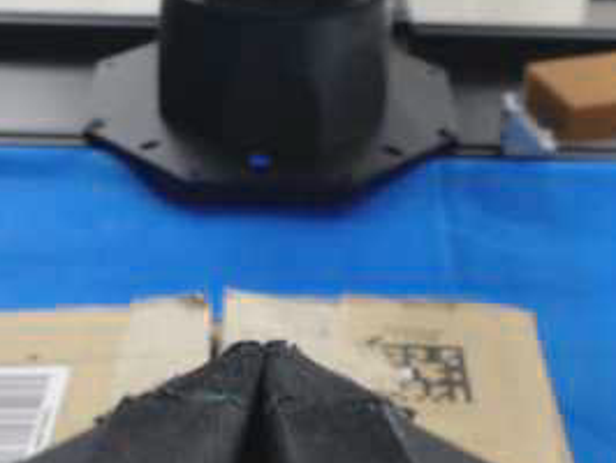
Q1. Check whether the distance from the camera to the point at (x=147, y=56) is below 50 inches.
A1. Yes.

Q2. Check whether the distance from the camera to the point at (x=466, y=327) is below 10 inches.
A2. No.

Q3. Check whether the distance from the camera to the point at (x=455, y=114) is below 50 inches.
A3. Yes.

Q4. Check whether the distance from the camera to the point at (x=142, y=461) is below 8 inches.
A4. Yes.

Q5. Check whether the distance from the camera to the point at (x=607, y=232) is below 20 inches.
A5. No.

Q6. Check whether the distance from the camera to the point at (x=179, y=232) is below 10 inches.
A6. No.

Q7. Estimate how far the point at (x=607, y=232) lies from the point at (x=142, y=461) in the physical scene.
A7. 26.6 inches.

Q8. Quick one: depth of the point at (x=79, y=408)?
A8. 17.2 inches.

